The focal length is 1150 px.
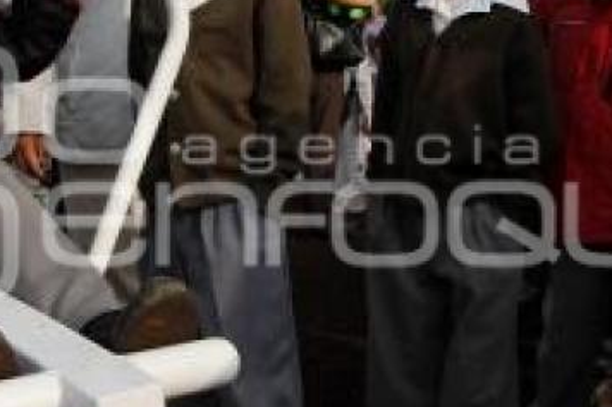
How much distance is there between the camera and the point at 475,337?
2.89m

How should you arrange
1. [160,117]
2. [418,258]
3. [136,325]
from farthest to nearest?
[418,258], [160,117], [136,325]

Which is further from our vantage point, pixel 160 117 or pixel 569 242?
pixel 569 242

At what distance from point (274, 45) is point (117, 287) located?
832 millimetres

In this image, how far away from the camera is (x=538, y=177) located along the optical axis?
9.50 ft

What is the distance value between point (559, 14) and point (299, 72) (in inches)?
32.1

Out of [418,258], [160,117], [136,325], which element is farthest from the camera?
[418,258]

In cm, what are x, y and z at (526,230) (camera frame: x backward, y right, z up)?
(-290, 55, -7)

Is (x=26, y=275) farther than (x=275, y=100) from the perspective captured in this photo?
No

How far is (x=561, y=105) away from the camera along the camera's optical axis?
299cm

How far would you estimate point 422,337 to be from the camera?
303 cm

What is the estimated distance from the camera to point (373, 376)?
3125mm

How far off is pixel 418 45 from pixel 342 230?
407 centimetres

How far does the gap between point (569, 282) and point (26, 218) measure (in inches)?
62.4

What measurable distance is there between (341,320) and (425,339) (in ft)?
6.51

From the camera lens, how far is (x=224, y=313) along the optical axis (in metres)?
2.66

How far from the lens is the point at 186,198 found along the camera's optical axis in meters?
2.66

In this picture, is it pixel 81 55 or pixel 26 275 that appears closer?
pixel 26 275

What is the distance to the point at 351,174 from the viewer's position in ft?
25.1

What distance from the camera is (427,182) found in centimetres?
290

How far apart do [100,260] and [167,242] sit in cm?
53

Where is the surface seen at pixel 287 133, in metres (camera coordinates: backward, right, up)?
(-2.61, -0.04, 0.16)

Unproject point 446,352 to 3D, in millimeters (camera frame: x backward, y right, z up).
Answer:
(-3030, 362, -388)
